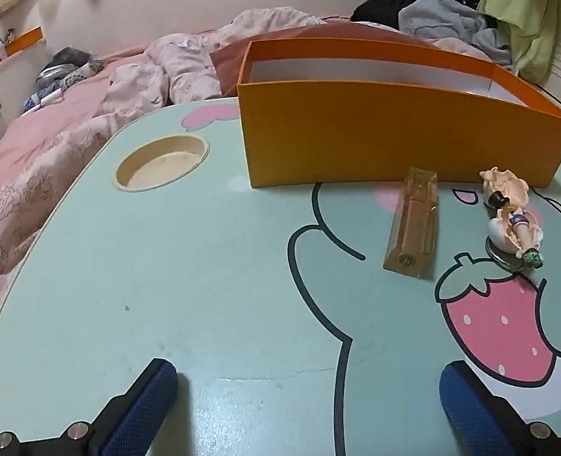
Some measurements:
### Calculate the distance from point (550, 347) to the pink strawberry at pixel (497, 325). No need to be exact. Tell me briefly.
Somewhere around 3 cm.

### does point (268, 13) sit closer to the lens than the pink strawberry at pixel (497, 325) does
no

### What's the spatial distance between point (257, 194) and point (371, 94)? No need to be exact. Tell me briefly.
It's about 9 cm.

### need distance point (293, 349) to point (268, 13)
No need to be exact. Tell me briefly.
Around 95 cm, point to point.

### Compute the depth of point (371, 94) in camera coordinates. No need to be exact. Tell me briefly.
15 cm or so.

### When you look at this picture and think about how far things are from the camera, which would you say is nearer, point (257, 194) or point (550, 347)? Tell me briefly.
Point (550, 347) is closest.

